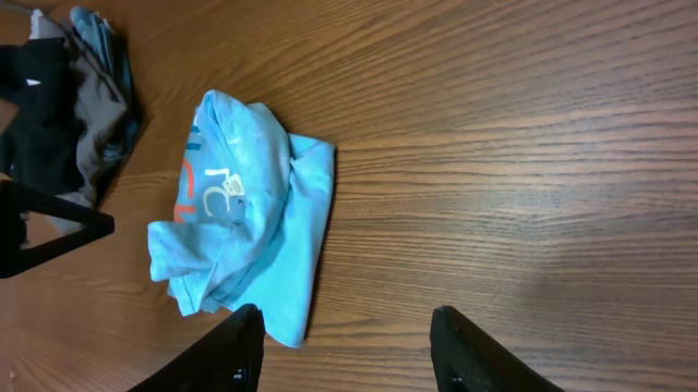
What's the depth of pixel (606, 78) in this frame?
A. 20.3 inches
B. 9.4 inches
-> B
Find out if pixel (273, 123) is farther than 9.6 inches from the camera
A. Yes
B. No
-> A
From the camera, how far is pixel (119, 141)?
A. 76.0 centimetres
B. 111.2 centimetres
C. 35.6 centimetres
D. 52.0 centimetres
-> D
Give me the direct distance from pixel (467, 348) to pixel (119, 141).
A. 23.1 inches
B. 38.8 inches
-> A
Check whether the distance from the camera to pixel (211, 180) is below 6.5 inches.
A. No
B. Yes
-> A
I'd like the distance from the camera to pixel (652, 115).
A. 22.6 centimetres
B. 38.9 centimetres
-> A
